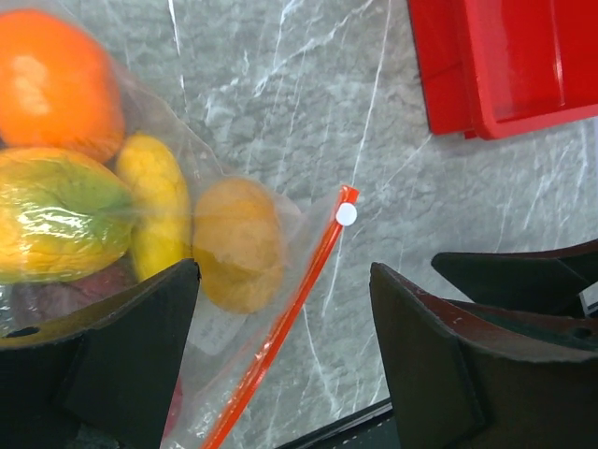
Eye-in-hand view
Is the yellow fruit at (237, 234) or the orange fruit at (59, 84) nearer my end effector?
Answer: yellow fruit
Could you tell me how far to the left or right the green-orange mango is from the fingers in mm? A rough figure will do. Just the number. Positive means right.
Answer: -92
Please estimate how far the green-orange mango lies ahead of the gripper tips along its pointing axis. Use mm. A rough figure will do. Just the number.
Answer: 18
